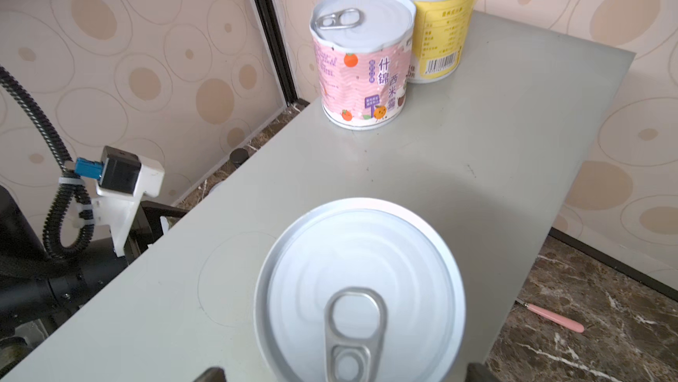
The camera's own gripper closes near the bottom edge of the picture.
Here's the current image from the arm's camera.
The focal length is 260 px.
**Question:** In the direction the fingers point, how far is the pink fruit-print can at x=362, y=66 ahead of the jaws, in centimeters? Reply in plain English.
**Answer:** The forward distance from the fingertips along the gripper's axis to the pink fruit-print can at x=362, y=66 is 14.4 cm.

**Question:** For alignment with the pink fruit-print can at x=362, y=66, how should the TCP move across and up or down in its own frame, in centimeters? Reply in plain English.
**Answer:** To center the pink fruit-print can at x=362, y=66 on the tool axis, the gripper moves 1.4 cm to the right and 10.0 cm up.

